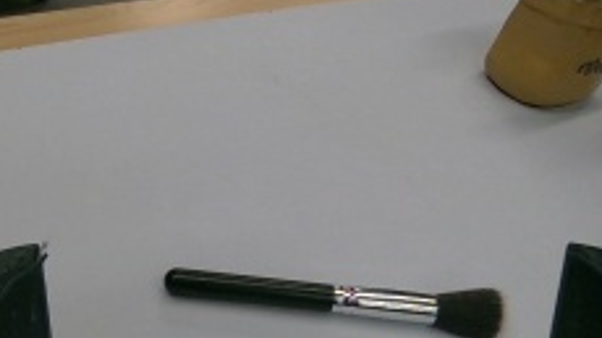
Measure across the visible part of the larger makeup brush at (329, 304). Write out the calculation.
Real size ~ 14.2 cm
Opposite edges: (172, 294), (501, 316)
Apparent size = sqrt((501 - 172)**2 + (316 - 294)**2) = 330 px
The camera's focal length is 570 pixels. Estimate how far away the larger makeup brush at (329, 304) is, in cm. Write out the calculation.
Depth = focal length * real size / apparent size = 570 * 14.2 / 330 = 24.5 cm
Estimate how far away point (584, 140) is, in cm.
37.3
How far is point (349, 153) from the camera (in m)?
0.339
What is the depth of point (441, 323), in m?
0.245
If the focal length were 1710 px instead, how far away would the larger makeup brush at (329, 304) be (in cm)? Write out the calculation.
Depth = focal length * real size / apparent size = 1710 * 14.2 / 330 = 73.6 cm
